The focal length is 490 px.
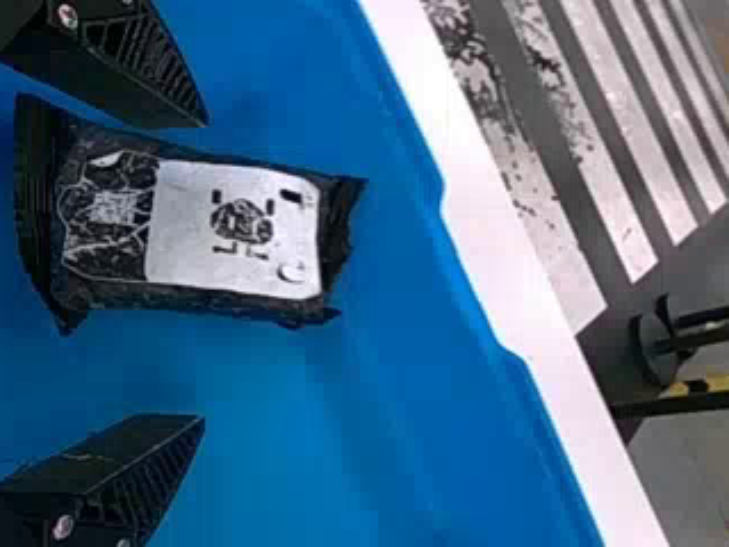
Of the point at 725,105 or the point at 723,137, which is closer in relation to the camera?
the point at 723,137

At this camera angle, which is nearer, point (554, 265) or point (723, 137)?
point (554, 265)

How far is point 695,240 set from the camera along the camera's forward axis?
9.756 feet

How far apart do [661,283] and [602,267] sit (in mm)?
595

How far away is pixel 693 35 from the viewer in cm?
480.9

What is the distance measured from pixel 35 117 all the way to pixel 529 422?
238mm

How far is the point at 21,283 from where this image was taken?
18.5 centimetres

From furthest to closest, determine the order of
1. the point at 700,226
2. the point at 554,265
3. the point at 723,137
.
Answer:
the point at 723,137 > the point at 700,226 > the point at 554,265

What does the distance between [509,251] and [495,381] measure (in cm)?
17.9

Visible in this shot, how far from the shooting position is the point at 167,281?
6.94 inches

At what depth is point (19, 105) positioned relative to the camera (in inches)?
7.28

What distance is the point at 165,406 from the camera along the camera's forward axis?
0.204 meters

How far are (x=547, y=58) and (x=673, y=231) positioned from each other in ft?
4.153

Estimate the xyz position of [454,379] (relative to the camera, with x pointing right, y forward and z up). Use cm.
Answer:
(4.3, 23.4, -5.1)

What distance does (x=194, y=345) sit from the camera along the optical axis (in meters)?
0.219

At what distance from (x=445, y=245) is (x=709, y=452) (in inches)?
95.44

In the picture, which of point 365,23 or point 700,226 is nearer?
point 365,23

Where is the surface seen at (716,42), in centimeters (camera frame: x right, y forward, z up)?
(396.1, 530.2, 260.9)

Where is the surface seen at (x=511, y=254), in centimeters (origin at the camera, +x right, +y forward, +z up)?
(11.6, 38.3, 1.5)

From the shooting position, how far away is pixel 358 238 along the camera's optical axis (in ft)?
0.811

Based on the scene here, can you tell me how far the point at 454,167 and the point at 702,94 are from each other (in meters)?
5.201

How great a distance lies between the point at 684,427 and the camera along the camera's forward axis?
2.072 meters

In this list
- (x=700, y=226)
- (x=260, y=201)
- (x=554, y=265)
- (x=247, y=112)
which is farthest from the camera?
(x=700, y=226)
